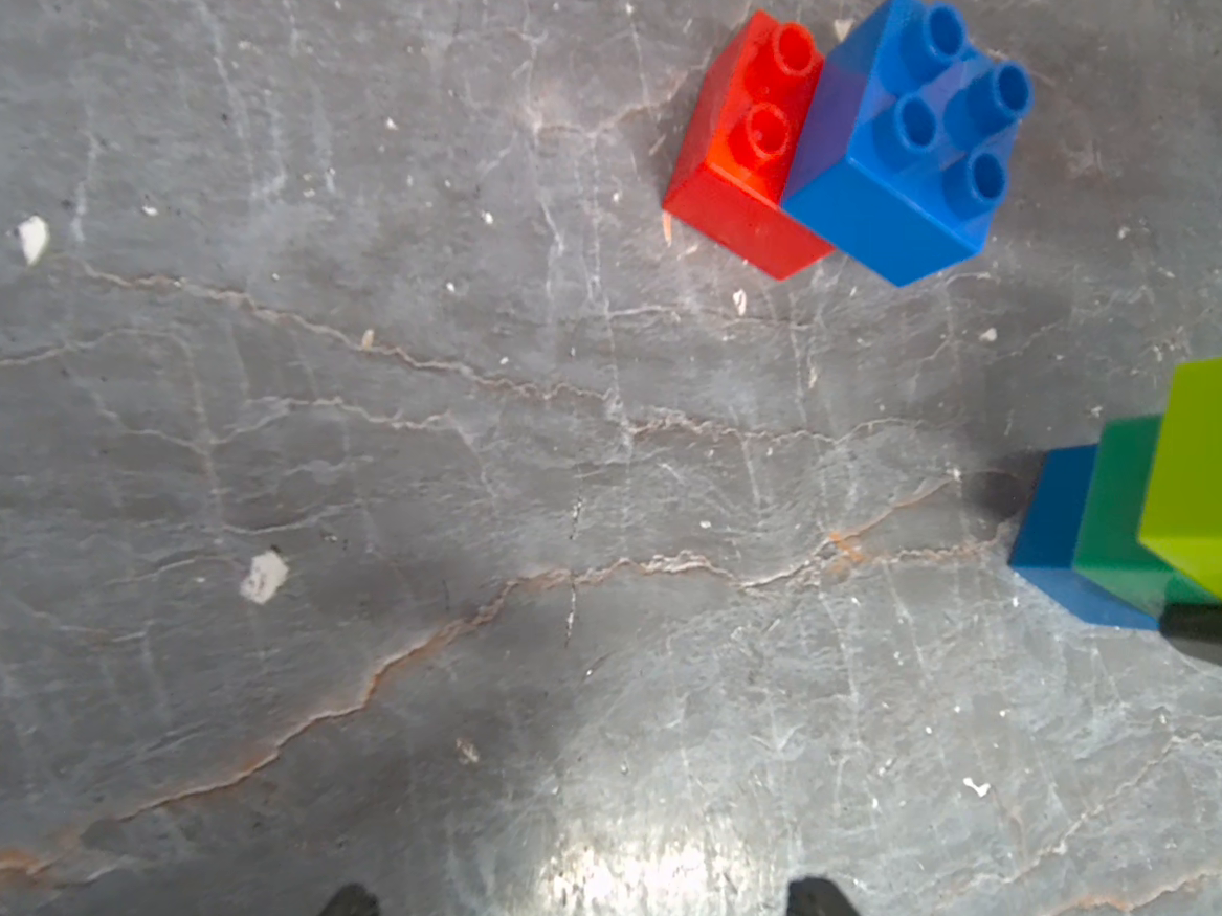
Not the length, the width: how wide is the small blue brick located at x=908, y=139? 3.5 centimeters.
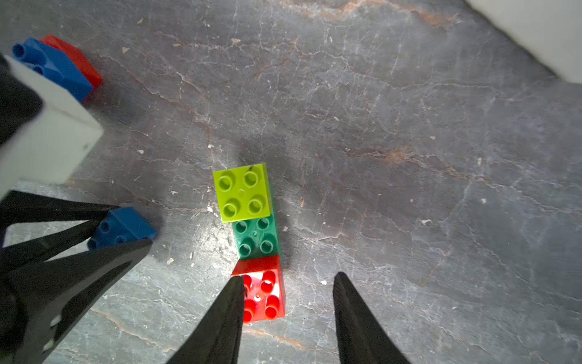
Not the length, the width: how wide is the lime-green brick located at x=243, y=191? 3.4 centimeters.
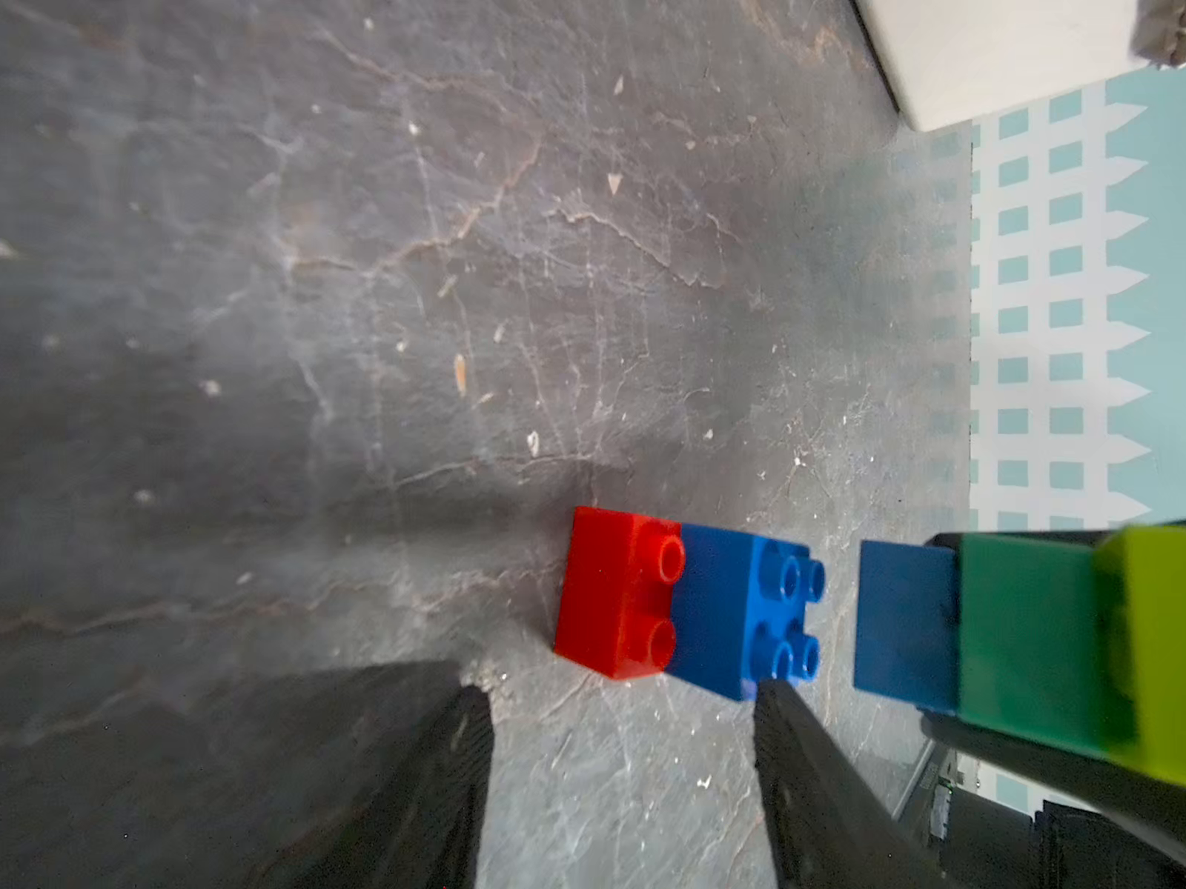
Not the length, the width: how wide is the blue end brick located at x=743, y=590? 3.2 centimeters.
